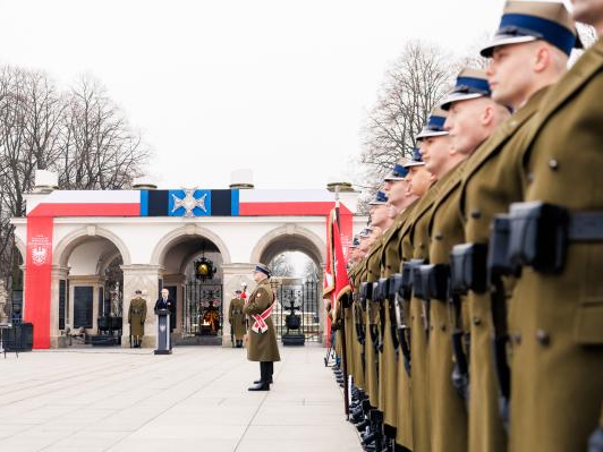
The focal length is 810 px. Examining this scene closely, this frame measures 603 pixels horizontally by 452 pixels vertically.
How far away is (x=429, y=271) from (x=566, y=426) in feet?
5.02

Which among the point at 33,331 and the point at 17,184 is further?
the point at 17,184

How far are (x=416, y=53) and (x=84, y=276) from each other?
656 inches

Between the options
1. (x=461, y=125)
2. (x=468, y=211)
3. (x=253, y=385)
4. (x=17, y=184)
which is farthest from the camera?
(x=17, y=184)

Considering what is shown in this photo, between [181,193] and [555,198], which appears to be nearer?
[555,198]

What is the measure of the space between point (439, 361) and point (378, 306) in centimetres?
306

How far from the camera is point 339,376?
14.4m

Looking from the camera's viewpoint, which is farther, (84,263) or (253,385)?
(84,263)

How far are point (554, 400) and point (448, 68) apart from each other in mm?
33607

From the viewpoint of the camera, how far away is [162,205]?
28596 mm

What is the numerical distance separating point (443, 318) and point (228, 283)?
24751 mm

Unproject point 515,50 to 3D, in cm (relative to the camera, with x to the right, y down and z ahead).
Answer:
(79, -65, 299)

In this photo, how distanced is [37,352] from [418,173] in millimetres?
23045

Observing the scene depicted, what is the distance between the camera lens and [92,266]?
105 feet

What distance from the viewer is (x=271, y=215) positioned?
28.3 metres

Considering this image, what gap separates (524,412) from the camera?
218cm

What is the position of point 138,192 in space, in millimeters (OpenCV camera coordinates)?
(-5821, -1217, 28843)

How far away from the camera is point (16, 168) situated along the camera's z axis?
1637 inches

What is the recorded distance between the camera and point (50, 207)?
94.2 feet

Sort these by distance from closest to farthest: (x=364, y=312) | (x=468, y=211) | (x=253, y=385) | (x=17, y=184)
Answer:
(x=468, y=211)
(x=364, y=312)
(x=253, y=385)
(x=17, y=184)

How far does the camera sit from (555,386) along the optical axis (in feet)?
6.72

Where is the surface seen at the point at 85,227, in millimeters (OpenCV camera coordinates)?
(-7669, 40, 28619)

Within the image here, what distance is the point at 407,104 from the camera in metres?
34.2
